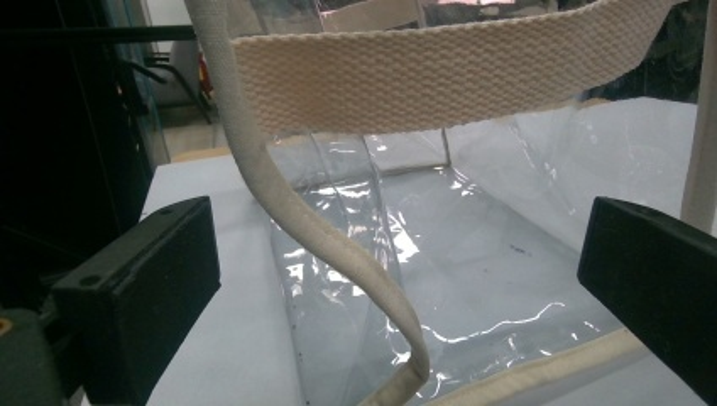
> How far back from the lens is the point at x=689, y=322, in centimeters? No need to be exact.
In this image, the depth of the point at x=689, y=322 is roughly 7 cm.
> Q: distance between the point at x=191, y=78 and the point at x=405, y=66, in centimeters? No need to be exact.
From the point at x=191, y=78 to the point at x=405, y=66 it is 337 cm.
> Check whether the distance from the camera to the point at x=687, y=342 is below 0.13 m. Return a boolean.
True
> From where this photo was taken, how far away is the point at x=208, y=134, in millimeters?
Along the camera's viewing axis, the point at x=208, y=134 is 2909 mm out.
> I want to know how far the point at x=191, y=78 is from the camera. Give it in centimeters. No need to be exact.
Measured from the camera, the point at x=191, y=78 is 298 cm away.
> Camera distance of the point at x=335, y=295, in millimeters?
Measured from the camera, the point at x=335, y=295 is 216 mm away.
